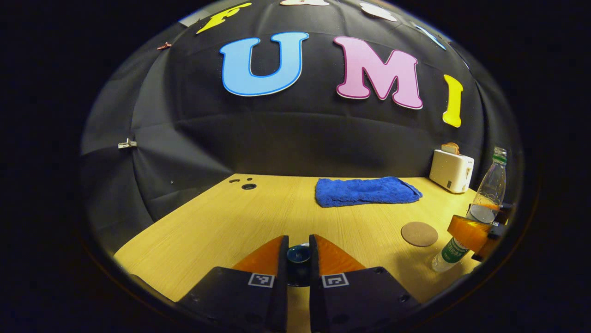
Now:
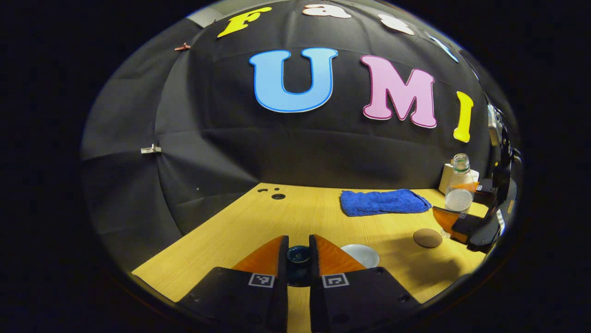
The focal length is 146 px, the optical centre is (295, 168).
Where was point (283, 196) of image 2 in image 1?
[254, 186]
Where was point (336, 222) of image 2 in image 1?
[306, 214]
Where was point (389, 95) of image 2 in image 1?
[366, 74]
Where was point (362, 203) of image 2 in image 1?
[339, 191]
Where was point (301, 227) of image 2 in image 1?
[264, 219]
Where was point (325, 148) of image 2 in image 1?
[296, 132]
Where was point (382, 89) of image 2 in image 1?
[358, 67]
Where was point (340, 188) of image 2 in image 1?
[317, 177]
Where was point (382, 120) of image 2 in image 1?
[359, 99]
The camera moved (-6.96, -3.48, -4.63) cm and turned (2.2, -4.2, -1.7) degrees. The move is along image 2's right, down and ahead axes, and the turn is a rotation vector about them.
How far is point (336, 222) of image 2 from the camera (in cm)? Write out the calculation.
Match in image 1: (306, 214)
Lens distortion: too large to triangulate
Depth ≈ 39.3 cm
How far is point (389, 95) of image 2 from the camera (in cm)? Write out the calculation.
Match in image 1: (366, 74)
Lens distortion: too large to triangulate
Depth ≈ 39.3 cm
